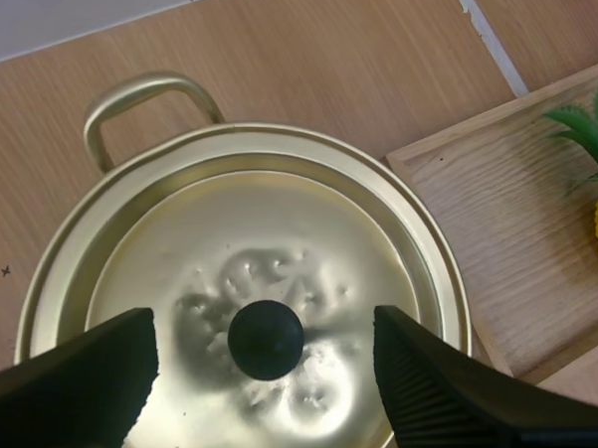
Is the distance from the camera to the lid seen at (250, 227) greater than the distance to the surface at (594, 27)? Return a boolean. false
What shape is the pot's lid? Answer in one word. Round
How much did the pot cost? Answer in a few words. Can't tell from the photo.
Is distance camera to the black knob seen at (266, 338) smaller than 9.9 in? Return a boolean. true
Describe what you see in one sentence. A gold-coloured pot with a black-knobbed lid sits on a wood-grain surface beside a wooden tray, with two dark gripper fingers reaching in from the bottom of the view.
